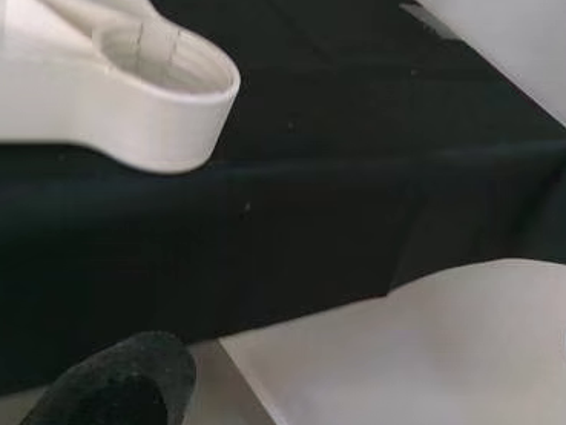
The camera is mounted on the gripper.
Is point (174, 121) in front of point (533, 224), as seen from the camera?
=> Yes
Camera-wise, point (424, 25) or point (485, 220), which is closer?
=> point (485, 220)
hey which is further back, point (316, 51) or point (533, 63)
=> point (533, 63)
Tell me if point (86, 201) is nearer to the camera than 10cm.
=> No
